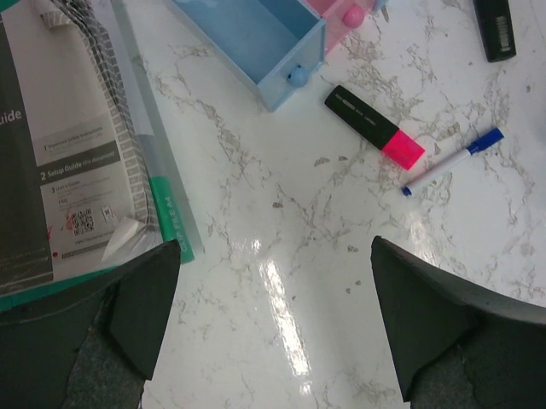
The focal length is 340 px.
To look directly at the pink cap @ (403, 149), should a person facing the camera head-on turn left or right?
left
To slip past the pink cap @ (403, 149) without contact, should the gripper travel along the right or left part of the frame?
left
